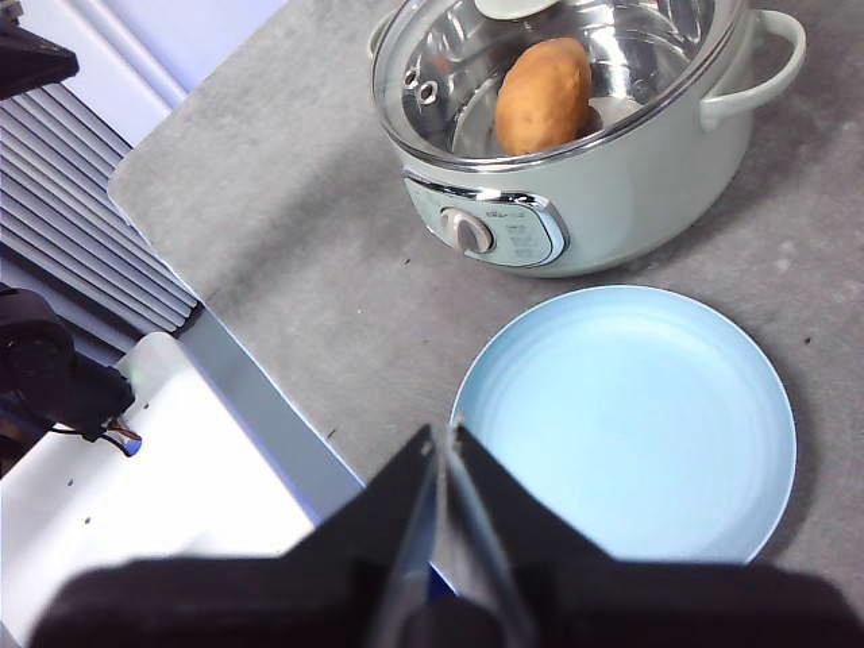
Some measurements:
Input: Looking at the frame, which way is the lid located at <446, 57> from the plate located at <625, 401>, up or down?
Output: up
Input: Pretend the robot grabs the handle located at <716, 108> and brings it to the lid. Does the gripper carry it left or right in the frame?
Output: left
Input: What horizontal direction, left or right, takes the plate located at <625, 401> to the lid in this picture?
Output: left
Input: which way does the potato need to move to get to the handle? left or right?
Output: right
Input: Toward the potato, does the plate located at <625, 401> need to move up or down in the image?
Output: up
